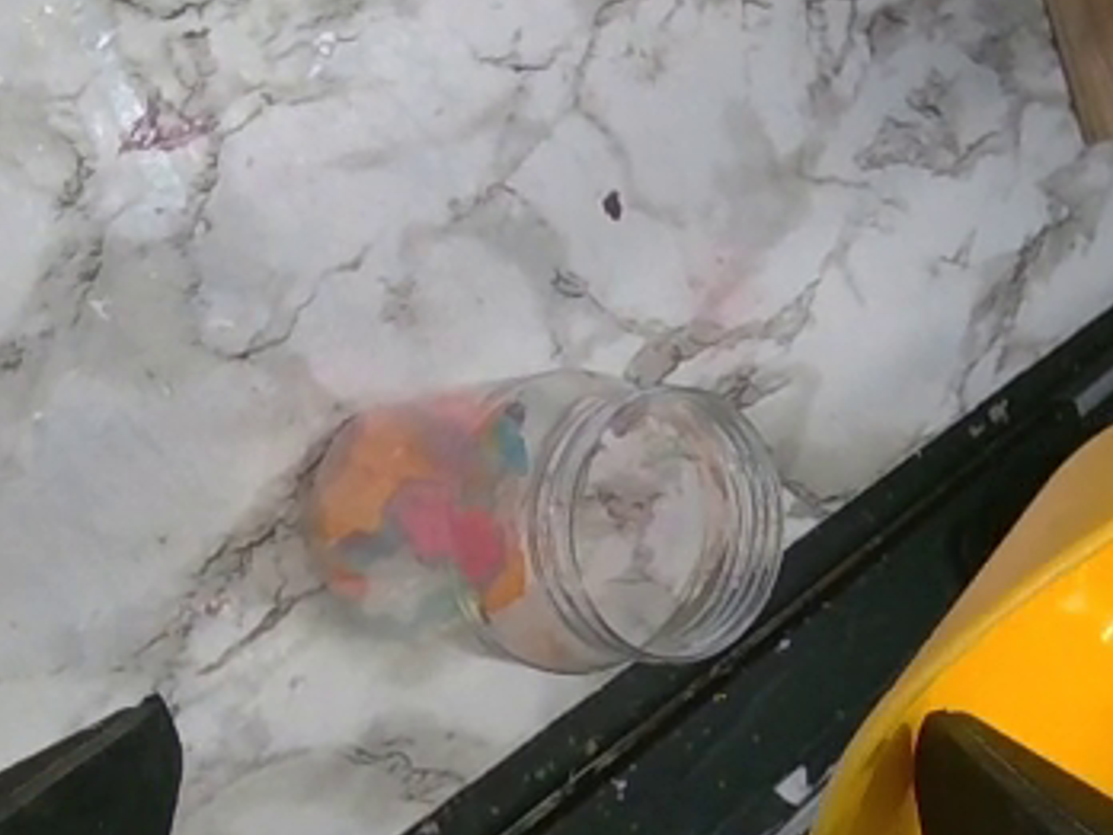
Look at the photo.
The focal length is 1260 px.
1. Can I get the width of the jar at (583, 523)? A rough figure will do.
Approx. 7 cm.
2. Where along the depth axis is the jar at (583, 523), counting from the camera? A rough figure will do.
Approx. 26 cm.
